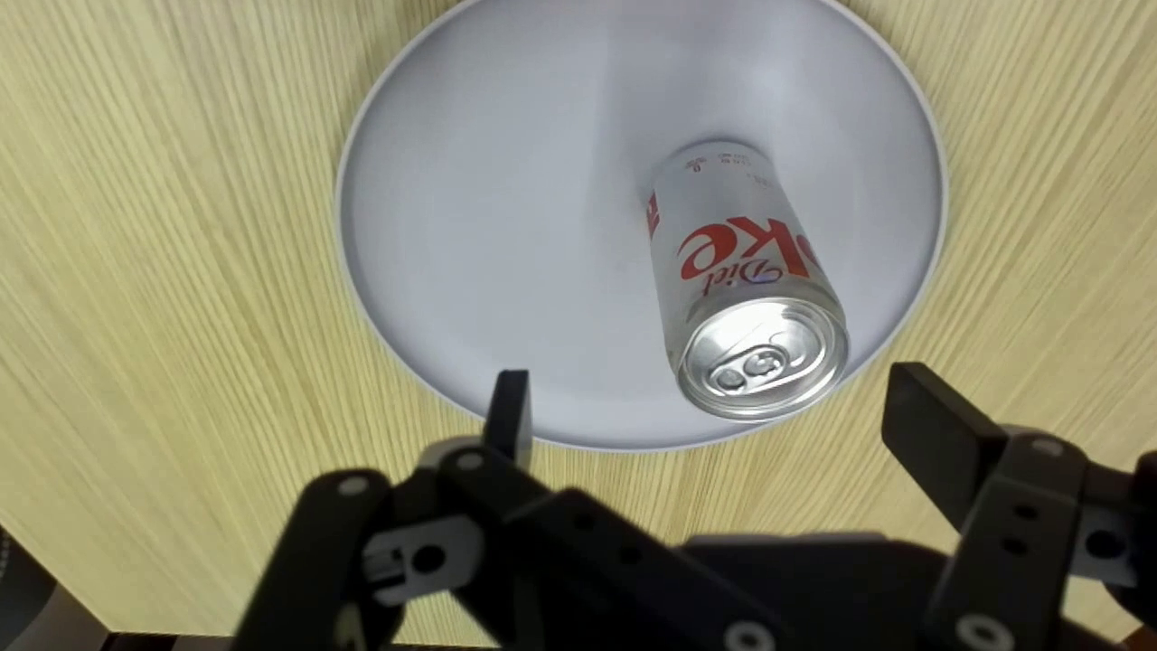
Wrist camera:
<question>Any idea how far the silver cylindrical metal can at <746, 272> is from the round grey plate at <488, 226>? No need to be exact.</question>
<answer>Around 141 mm</answer>
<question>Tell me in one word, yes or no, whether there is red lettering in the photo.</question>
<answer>Yes</answer>
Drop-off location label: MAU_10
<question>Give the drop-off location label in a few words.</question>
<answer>MAU_10</answer>
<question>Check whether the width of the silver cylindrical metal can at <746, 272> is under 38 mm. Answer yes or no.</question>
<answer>No</answer>
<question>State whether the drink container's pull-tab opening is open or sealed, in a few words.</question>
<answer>Sealed shut</answer>
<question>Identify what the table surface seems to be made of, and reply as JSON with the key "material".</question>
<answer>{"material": "wood"}</answer>
